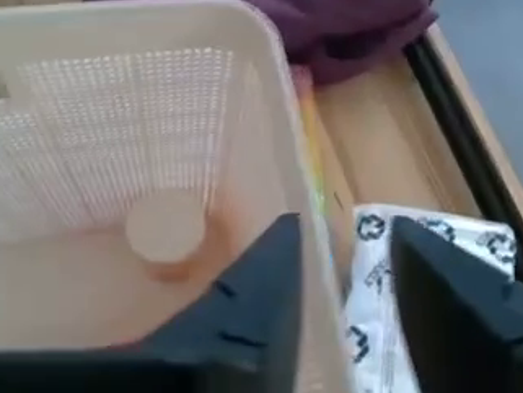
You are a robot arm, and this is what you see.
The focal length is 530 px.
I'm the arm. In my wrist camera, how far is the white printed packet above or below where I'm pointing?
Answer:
Down 15.6cm.
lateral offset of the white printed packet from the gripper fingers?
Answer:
Right 3.0cm.
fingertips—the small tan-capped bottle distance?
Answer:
~21.7cm.
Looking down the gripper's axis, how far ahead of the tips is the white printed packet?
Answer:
~17.4cm.
